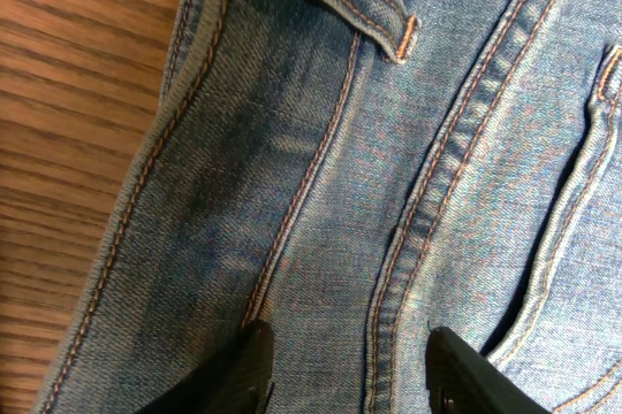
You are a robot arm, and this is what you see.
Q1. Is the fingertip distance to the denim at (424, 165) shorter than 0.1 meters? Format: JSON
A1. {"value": true}

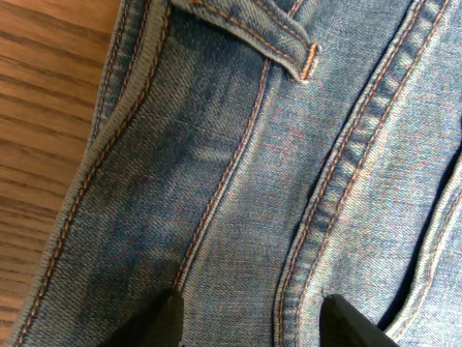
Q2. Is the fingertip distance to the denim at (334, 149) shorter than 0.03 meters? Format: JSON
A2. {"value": false}

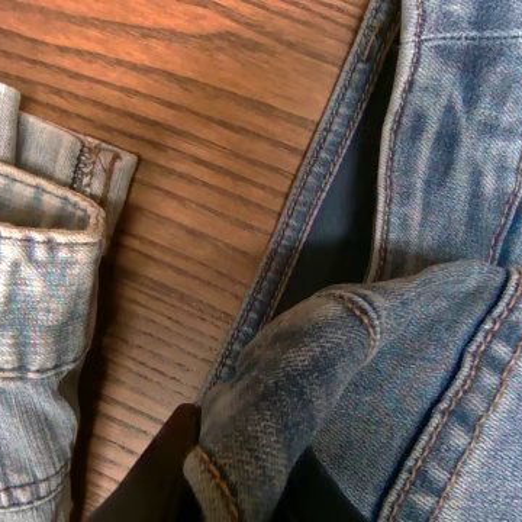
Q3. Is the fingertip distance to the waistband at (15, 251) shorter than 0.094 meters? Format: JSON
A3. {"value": true}

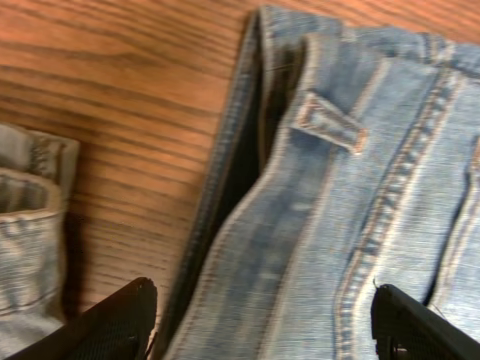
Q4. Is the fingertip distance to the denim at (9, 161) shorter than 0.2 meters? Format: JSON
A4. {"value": true}

